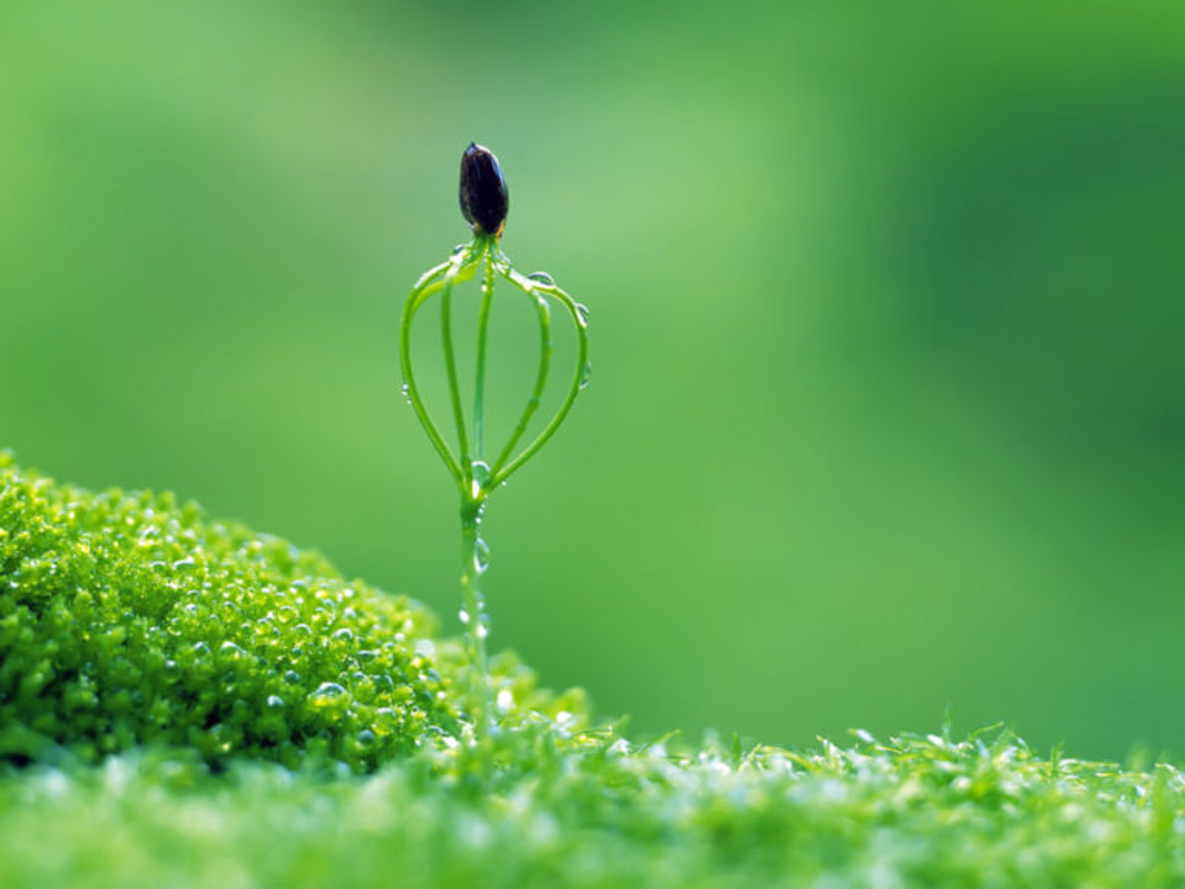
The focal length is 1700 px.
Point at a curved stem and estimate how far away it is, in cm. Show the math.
Location: (406, 357)
Endpoints: (422, 277), (459, 483)
Apparent size = √((459 - 422)² + (483 - 277)²) = 209 px
Physical size ≈ 1.2 cm
Distance = focal length × physical size / apparent size = 1700 × 1.2 / 209 = 9.8 cm
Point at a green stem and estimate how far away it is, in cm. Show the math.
Location: (474, 611)
Endpoints: (468, 497), (480, 738)
Apparent size = √((480 - 468)² + (738 - 497)²) = 241 px
Physical size ≈ 1.4 cm
Distance = focal length × physical size / apparent size = 1700 × 1.4 / 241 = 9.9 cm
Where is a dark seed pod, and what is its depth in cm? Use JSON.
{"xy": [483, 190], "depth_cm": 9.7}
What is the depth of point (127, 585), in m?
0.104
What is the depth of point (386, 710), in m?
0.103
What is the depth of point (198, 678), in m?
0.098
